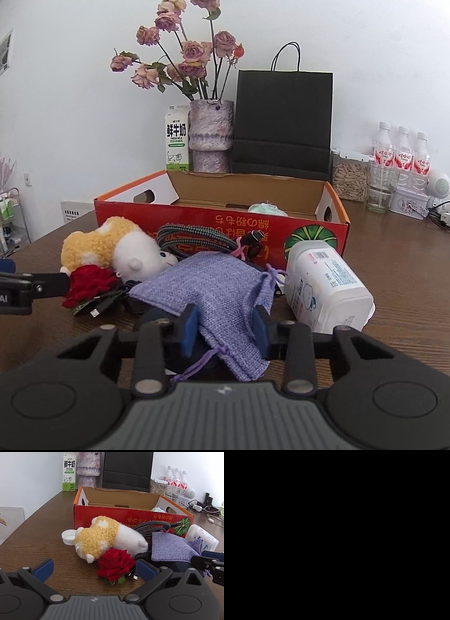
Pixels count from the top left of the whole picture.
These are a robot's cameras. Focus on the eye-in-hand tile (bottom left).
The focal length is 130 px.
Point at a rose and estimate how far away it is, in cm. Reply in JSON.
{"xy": [116, 565], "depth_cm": 18.6}
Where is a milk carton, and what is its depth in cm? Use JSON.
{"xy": [69, 471], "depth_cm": 65.2}
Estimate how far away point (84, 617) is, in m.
0.05
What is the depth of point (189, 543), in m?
0.21
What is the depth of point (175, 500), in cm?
62.9
